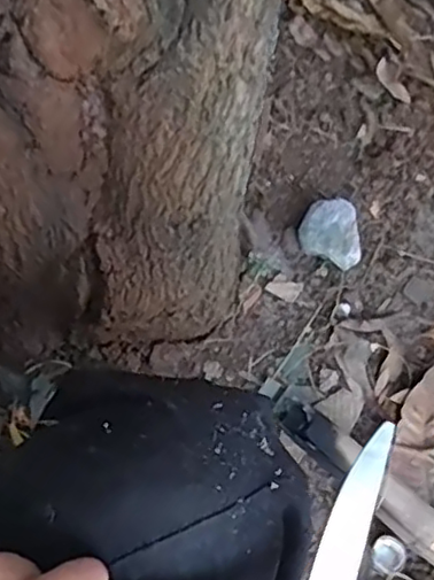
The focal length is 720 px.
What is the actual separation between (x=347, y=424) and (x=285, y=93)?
1.445ft

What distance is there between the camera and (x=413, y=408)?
79.3cm

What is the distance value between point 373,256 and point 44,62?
1.697 feet

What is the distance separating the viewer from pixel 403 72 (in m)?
0.965

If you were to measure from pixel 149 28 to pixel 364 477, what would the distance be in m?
0.303

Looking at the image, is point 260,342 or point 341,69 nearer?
point 260,342

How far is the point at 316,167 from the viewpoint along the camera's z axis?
3.057ft

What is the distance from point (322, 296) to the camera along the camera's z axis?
85.9 cm

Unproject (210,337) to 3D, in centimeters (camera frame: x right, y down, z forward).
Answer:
(-0.7, 5.6, 82.3)

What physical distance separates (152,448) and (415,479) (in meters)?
0.549

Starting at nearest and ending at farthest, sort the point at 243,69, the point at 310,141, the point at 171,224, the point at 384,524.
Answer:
the point at 243,69, the point at 171,224, the point at 384,524, the point at 310,141

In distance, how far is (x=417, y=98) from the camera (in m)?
0.959

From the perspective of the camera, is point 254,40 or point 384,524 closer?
point 254,40

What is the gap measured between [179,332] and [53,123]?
1.051 feet

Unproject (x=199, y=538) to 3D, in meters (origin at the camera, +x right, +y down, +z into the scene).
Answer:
(-0.008, 0.105, 0.292)

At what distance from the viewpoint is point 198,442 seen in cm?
30.3

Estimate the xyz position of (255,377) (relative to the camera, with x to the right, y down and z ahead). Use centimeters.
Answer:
(4.4, 10.0, 81.1)

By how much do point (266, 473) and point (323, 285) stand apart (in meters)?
0.566

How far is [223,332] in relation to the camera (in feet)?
2.721

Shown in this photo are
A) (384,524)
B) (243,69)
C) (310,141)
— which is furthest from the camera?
(310,141)

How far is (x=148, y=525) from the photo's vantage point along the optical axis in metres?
0.291

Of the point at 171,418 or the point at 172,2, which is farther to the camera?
the point at 172,2

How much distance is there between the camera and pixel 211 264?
683mm
